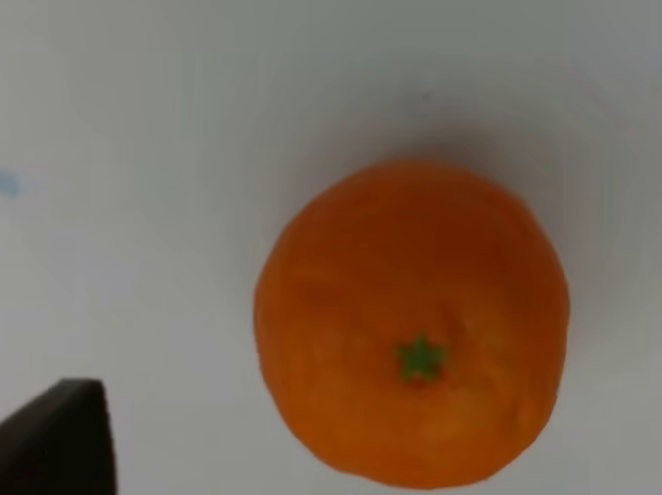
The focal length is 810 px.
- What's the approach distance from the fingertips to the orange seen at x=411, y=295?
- ~0.046 m
